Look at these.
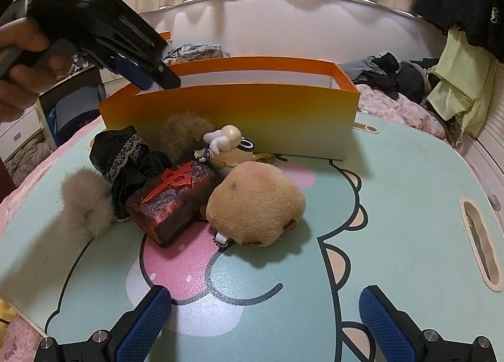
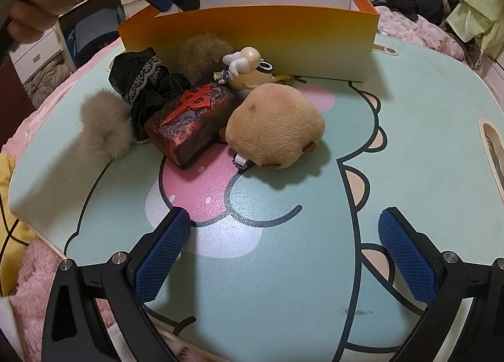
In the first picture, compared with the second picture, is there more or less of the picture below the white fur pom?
Less.
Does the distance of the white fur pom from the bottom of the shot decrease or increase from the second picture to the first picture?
Decrease.
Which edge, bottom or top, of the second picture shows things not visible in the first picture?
Bottom.
